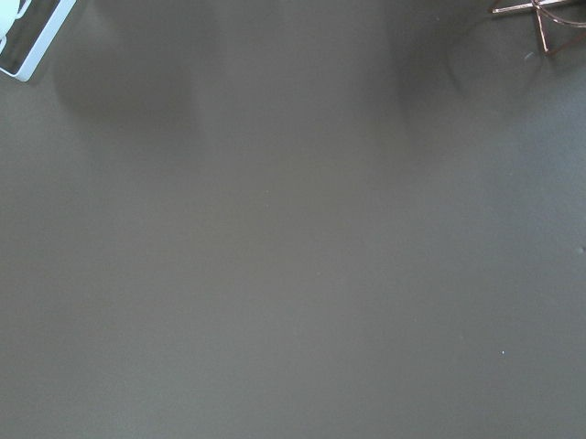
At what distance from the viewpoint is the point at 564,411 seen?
1.174 ft

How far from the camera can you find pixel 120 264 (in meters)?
0.367

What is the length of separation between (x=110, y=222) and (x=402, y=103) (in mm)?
271

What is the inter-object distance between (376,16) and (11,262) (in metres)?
0.382

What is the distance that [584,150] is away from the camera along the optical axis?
1.176ft

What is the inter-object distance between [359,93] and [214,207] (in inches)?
6.20

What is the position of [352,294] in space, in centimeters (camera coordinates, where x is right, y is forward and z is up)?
(5.1, 36.3, -6.3)

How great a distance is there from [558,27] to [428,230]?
0.673ft

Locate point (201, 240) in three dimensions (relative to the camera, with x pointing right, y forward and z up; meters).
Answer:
(-0.078, 0.366, -0.017)

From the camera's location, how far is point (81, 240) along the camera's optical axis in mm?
368

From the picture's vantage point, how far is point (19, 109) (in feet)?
1.213

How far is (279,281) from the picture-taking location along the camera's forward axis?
0.364 metres

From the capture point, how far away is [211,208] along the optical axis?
0.366 metres

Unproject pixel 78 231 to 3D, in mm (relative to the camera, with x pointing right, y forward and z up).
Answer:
(-186, 368, -9)

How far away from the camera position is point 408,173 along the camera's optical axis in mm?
362

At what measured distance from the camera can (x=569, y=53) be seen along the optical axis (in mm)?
359

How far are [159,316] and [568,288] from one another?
349mm

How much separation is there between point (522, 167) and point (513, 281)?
0.097 meters
